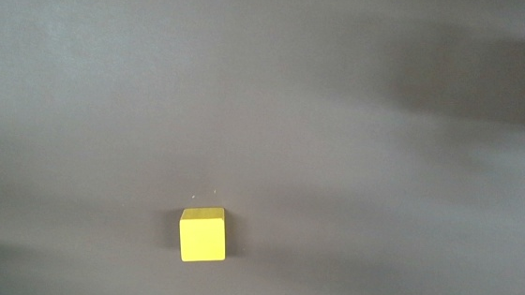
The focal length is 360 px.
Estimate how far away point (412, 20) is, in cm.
40.0
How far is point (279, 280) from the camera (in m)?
0.464
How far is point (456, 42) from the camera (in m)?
0.404
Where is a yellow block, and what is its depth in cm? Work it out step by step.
Pixel: (201, 225)
Opposite edges: (180, 234), (224, 234)
Size in the image = 224 − 180 = 44 px
Actual size ≈ 4.9 cm
Depth = focal length × actual size / size in the image = 360 × 4.9 / 44 = 40.1 cm
